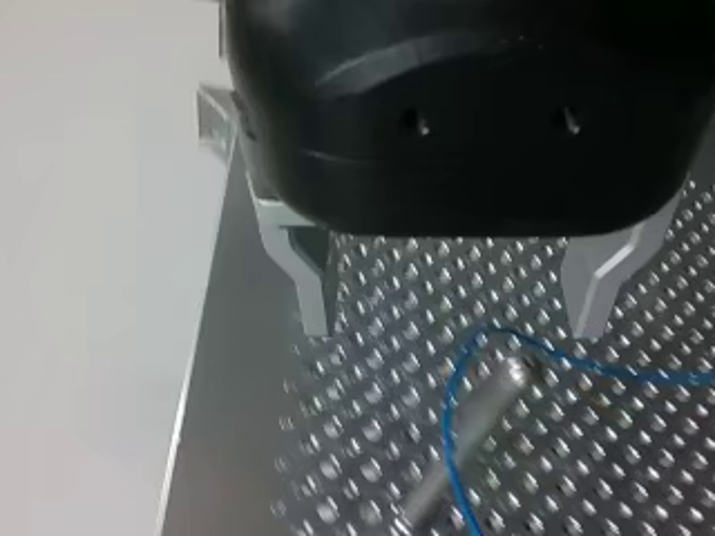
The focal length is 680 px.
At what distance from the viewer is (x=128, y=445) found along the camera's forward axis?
0.328 metres

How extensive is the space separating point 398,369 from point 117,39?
31.9cm

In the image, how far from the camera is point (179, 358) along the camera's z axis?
0.353 m

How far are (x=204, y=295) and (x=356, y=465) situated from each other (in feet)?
0.400

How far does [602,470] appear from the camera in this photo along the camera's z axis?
1.133 ft

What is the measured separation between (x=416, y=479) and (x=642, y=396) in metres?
0.144

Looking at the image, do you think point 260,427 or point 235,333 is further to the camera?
point 235,333

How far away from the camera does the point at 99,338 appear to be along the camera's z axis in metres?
0.352

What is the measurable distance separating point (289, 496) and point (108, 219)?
197 mm

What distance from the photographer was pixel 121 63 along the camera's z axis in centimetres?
48.6

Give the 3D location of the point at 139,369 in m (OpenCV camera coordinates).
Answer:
(-0.108, 0.051, 0.345)

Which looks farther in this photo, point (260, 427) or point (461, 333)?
point (461, 333)

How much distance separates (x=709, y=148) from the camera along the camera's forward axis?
20.13 inches

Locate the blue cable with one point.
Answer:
(637, 374)

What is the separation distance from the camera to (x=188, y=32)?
51.6cm

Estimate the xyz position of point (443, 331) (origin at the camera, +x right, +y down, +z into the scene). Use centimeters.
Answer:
(4.9, 3.6, 38.1)

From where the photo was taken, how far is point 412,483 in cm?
32.7
